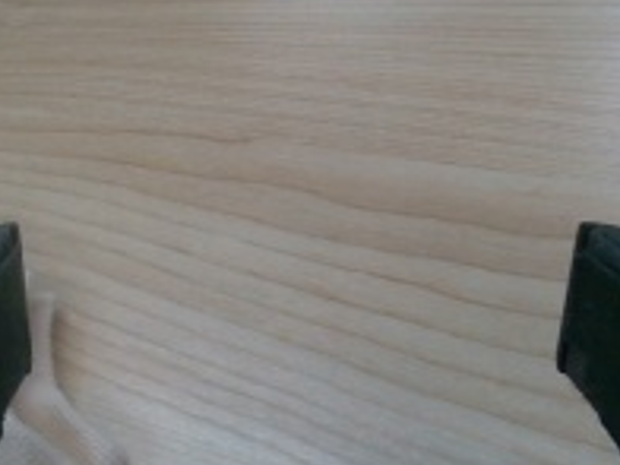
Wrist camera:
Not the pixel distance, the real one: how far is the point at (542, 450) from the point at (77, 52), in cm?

21.1

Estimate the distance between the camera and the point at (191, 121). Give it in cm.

21.3

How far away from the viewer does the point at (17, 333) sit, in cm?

9.1

